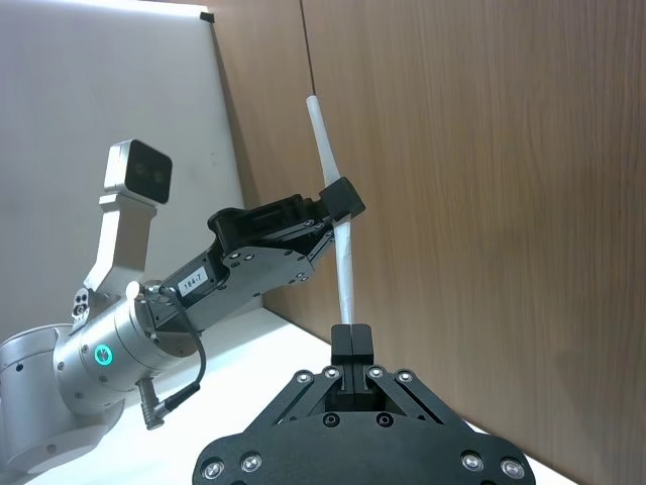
Check whether the spot at pixel (369, 71) lies at a greater depth than the spot at pixel (605, 238).
yep
i need the depth for the spot at pixel (22, 140)
A rough figure will do. Answer in a sentence.
It's roughly 28 inches from the lens.
Can you tell me which is farther away, the spot at pixel (207, 270) or the spot at pixel (584, 440)? Answer in a sentence.
The spot at pixel (584, 440) sits farther back.
How far does the spot at pixel (207, 270) sit from the spot at pixel (584, 440)? A rough figure will do. Answer in a sentence.
It's about 16 inches.
I want to know how far the spot at pixel (369, 71) is from the spot at pixel (22, 140). A rough figure will do. Tell me briefly.
Close to 25 inches.
how far the spot at pixel (605, 238) from the spot at pixel (430, 103)
A rough figure will do. Answer in a sentence.
The distance is about 9 inches.
